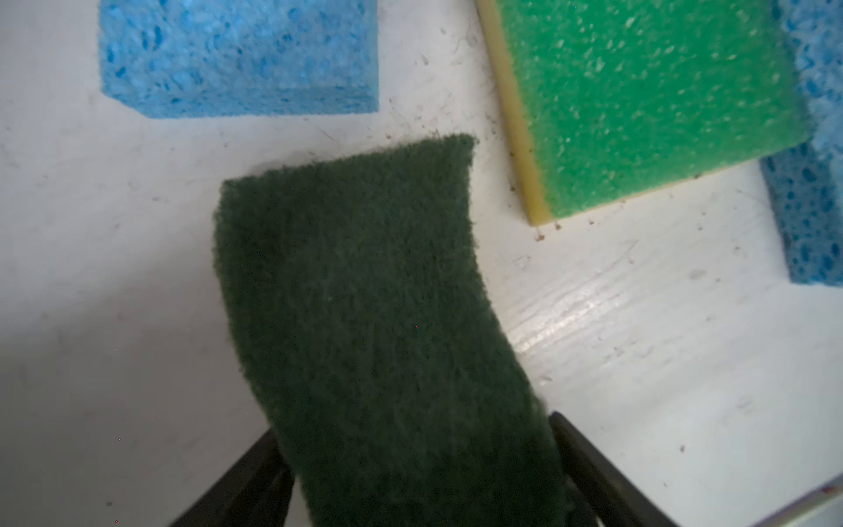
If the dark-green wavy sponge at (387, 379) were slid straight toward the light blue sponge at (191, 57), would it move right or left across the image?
left
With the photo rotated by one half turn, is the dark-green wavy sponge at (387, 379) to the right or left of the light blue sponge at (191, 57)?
left
